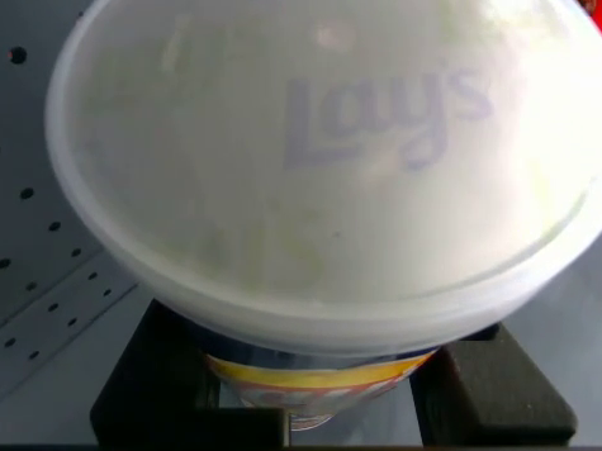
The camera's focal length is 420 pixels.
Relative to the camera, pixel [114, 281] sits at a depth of 24.4 cm.
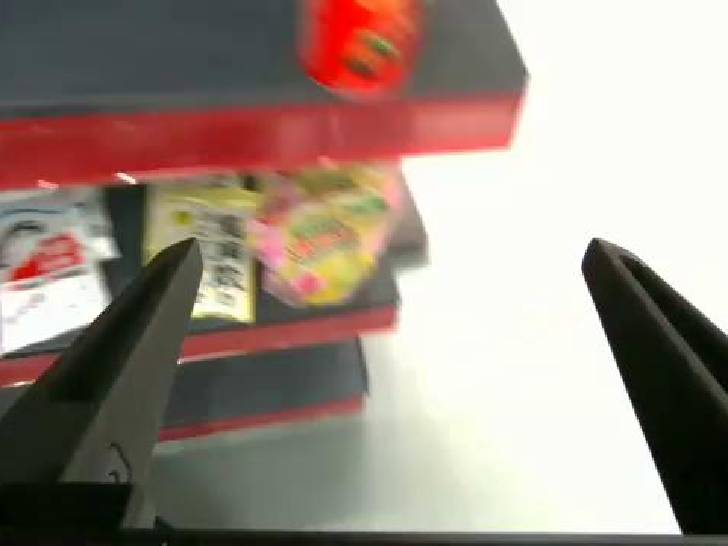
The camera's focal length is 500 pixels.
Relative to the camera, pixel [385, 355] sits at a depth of 123.8 cm.
